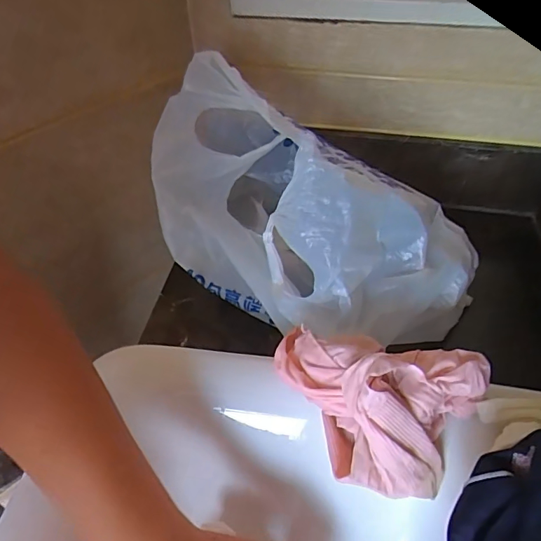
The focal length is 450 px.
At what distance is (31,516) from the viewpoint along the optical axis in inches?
14.31

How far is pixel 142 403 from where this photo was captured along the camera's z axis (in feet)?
1.22

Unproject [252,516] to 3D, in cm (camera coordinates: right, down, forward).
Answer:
(-1.4, 19.8, 36.1)

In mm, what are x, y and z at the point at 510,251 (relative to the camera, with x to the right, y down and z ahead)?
(382, -31, 714)

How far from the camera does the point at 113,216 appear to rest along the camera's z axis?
658 millimetres

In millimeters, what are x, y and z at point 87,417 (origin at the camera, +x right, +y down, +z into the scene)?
(-110, 88, 269)

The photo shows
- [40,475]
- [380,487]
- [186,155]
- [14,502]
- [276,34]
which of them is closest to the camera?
[40,475]

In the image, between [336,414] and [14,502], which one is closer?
[336,414]

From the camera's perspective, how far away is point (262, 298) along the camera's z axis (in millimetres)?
454

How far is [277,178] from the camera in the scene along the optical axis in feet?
2.06

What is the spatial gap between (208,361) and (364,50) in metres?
0.44

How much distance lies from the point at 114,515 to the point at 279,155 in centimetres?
44.3

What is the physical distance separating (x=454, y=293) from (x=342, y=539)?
0.753 ft

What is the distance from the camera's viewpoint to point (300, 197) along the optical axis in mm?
353

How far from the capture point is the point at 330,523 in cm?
36.0

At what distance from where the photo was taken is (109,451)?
271mm

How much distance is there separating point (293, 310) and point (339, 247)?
0.315ft

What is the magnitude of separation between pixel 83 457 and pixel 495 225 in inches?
25.02

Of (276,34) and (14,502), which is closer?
(14,502)

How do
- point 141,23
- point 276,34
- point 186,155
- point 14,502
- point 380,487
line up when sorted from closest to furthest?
point 380,487
point 14,502
point 186,155
point 276,34
point 141,23

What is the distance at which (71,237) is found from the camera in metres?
0.68

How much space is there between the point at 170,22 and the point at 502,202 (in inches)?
21.61

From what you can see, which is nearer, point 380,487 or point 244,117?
point 380,487
